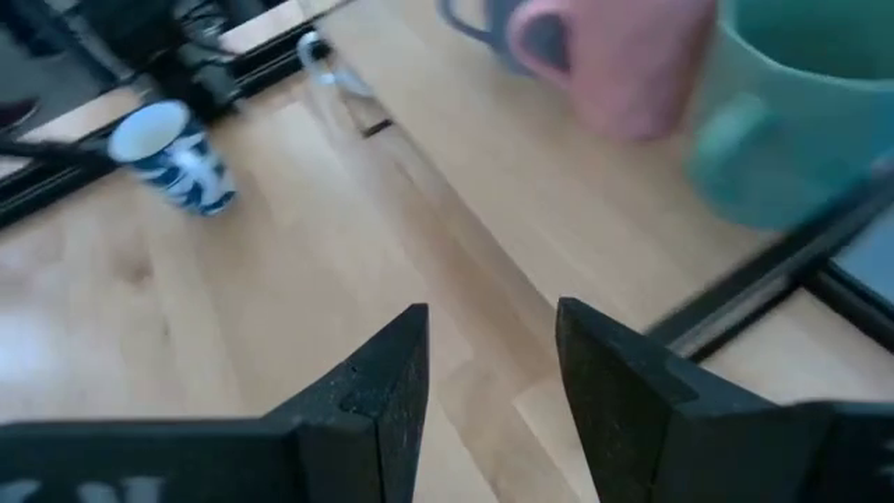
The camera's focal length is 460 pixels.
The depth of the blue-patterned white mug @ column 159, row 141 relative to the coral pink mug @ column 637, row 39, from the camera's perspective: farther.
From the green mug @ column 796, row 92, the jaws are off to the left as seen in the photo.
The gripper lines up with the coral pink mug @ column 637, row 39 by moving to the right.
Carrying the coral pink mug @ column 637, row 39 to the blue-patterned white mug @ column 159, row 141 means a horizontal move to the left in the frame.
The vertical direction in the image that takes the gripper toward the green mug @ column 796, row 92 is up.
toward the blue-patterned white mug @ column 159, row 141, the camera-relative depth direction for the green mug @ column 796, row 92: farther
